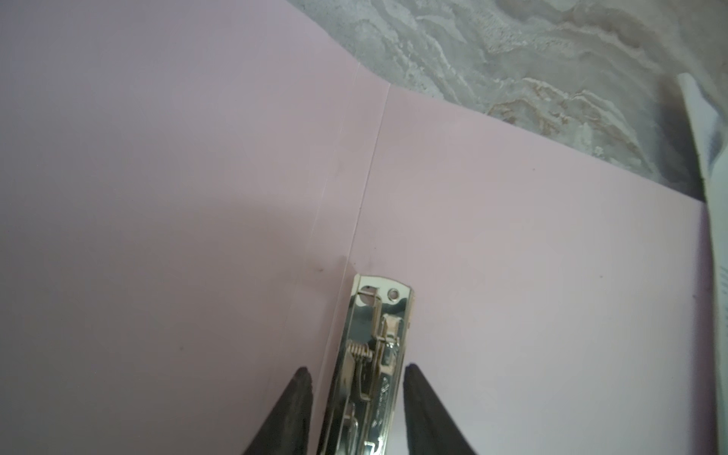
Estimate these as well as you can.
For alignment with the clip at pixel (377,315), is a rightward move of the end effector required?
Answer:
yes
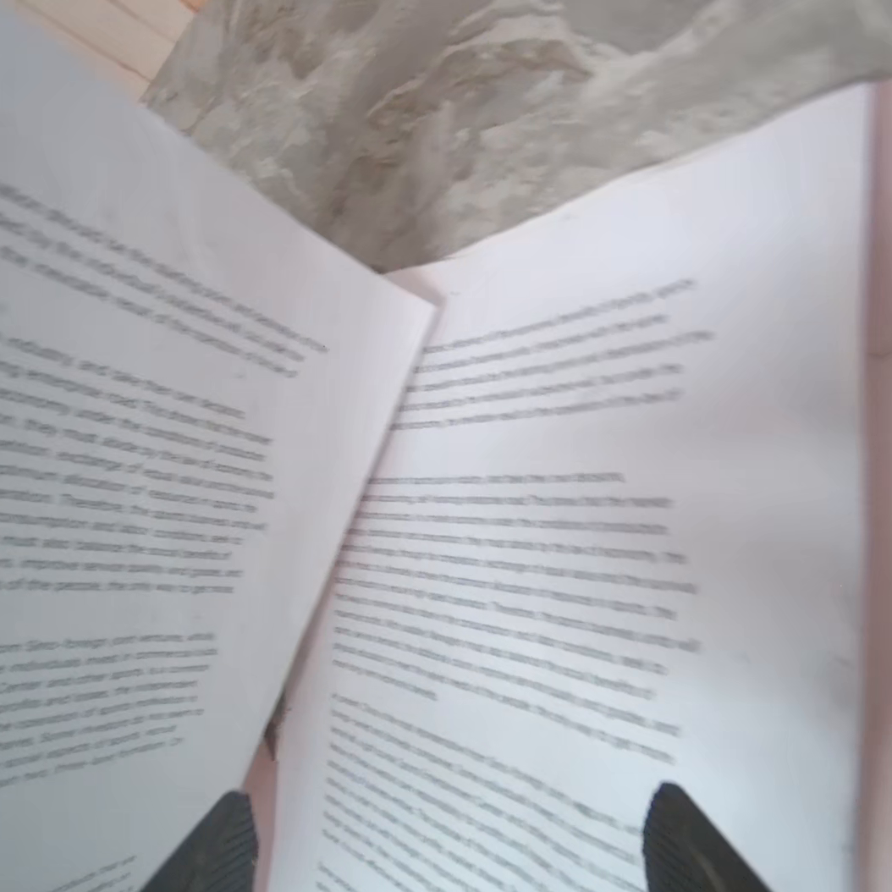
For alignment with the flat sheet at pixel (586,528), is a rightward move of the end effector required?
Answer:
yes
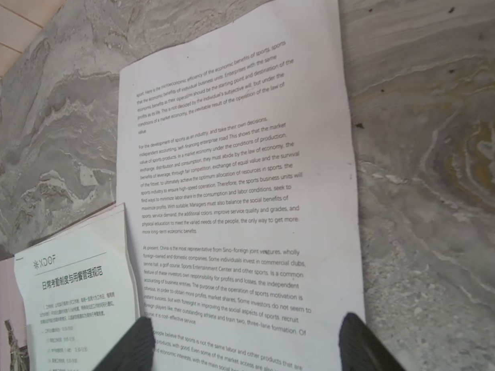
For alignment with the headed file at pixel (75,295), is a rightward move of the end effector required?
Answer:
no
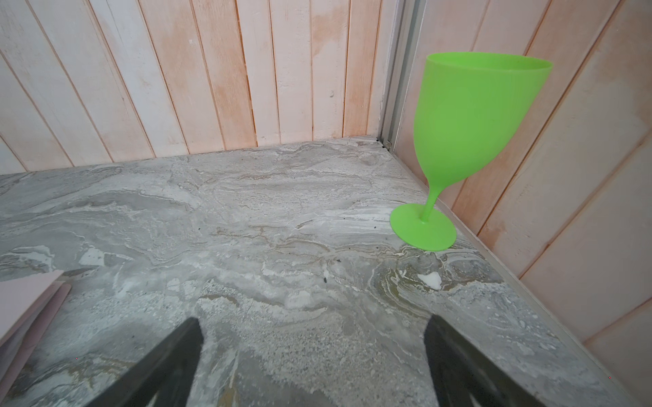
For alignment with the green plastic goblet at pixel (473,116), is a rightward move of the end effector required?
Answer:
yes
